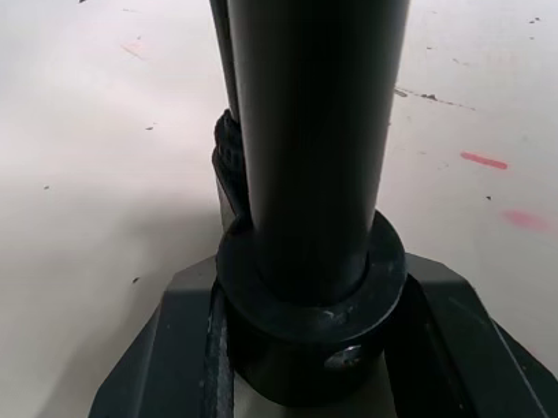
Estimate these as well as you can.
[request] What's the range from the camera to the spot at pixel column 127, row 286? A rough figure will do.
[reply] 10 centimeters
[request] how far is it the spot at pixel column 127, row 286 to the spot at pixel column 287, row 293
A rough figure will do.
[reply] 4 centimeters
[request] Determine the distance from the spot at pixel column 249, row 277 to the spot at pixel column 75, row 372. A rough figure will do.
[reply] 4 centimeters
